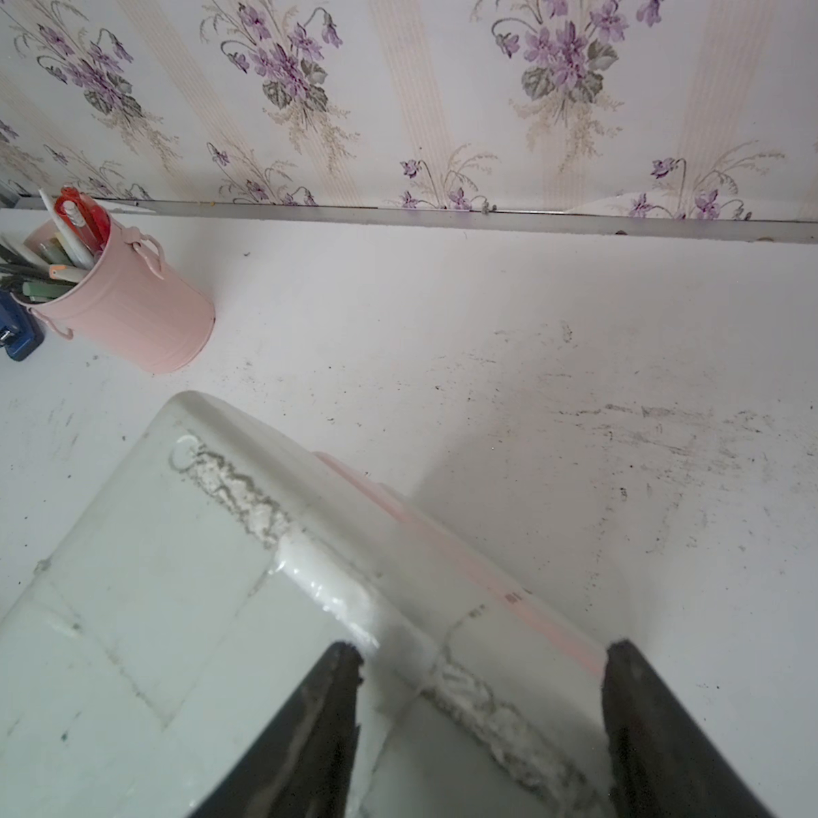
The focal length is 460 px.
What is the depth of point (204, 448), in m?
0.126
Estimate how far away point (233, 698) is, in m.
0.102
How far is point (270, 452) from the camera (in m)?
0.133
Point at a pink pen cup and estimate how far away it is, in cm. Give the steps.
Position in the image: (132, 308)
Opposite edges: (89, 272), (185, 364)
Size in the image = sqrt((185 - 89)^2 + (364 - 272)^2) = 133 px
Real size: about 10.7 cm
Depth = focal length * real size / size in the image = 460 * 10.7 / 133 = 37.0 cm
